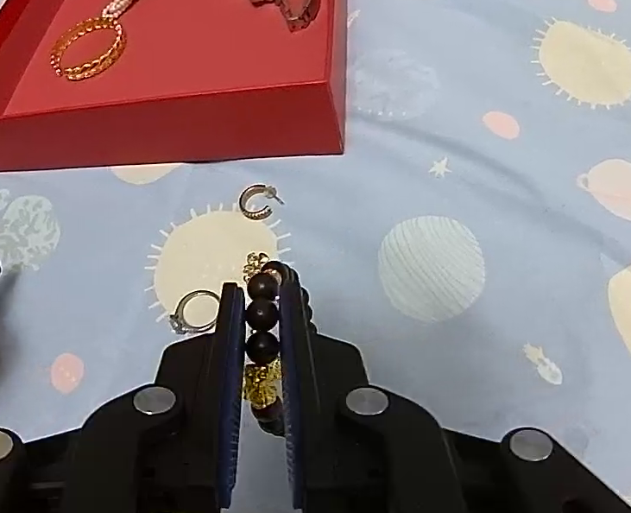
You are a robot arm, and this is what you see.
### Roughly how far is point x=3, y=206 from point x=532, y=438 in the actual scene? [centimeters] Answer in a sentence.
That's roughly 30.0 centimeters.

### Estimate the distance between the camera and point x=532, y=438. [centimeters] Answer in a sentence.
The depth is 7.0 centimeters.

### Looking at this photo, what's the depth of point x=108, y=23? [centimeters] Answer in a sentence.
I'd say 32.9 centimeters.

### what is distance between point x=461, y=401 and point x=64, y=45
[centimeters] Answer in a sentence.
It's about 34.1 centimeters.

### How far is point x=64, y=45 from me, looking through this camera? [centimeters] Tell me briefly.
33.0 centimeters.

